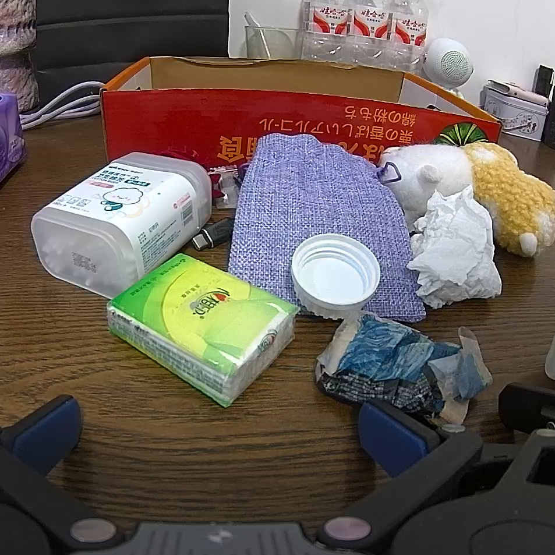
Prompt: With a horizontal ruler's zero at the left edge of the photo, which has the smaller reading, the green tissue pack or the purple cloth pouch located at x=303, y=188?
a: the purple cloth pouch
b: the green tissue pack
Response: b

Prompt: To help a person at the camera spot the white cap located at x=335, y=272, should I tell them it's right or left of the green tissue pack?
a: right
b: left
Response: a

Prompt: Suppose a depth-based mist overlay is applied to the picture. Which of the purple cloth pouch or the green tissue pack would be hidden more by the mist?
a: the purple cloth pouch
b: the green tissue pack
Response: a

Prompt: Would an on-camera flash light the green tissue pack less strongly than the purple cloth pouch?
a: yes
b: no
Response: b

